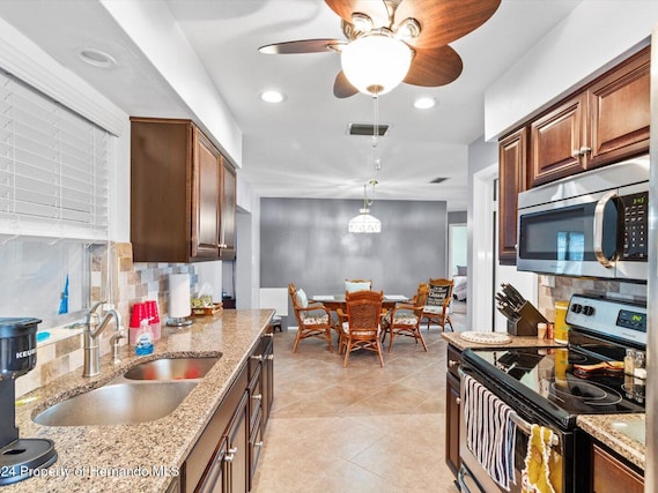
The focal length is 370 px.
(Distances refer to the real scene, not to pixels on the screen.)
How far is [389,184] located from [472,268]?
8.80 feet

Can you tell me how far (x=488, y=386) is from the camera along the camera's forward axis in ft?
5.22

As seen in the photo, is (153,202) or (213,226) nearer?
(153,202)

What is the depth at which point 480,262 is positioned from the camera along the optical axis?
318cm

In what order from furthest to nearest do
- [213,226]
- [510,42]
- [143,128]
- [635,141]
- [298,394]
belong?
[298,394] > [213,226] > [143,128] > [510,42] > [635,141]

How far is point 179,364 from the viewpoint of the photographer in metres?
1.92

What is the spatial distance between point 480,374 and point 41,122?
2.12 m

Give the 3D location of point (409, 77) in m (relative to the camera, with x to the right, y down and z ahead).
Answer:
(0.36, -0.75, 1.65)

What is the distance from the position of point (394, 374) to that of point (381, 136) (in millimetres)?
2644

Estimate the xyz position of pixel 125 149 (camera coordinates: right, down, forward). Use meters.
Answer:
(-1.12, -0.54, 2.10)

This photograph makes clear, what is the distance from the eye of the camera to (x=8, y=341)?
0.93 meters

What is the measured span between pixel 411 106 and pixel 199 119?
4.70 ft

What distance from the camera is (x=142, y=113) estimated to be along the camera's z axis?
205 cm

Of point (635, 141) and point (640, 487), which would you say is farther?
point (635, 141)

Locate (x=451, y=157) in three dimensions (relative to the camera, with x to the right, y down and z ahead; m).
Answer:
(1.36, -0.98, 4.06)

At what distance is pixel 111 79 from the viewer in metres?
1.64

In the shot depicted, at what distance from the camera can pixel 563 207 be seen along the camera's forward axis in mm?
1599

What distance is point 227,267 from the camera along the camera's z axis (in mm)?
7039

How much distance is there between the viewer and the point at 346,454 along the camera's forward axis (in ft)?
8.48

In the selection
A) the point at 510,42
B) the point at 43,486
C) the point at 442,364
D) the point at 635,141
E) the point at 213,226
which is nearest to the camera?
the point at 43,486

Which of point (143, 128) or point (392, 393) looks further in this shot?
point (392, 393)

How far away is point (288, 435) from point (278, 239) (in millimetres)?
4459

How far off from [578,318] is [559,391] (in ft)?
2.21
